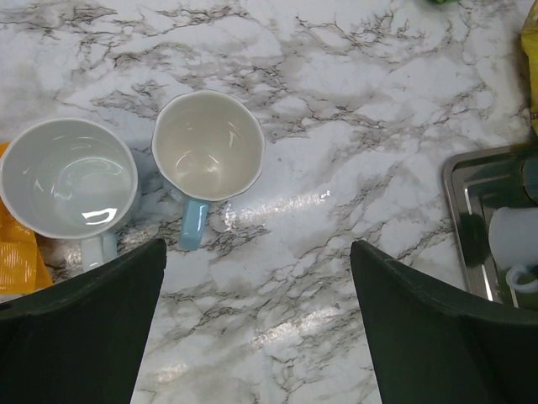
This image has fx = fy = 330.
Input: Someone directly behind the camera, looking where it looks, wants to face the orange crinkly packet at pixel column 17, row 252. Should they turn left or right?
Output: left
Input: For an observer opposite the camera and looking at it, does the light blue handle at pixel column 193, row 225 appear to the right of the orange crinkly packet at pixel column 17, row 252?
Output: no
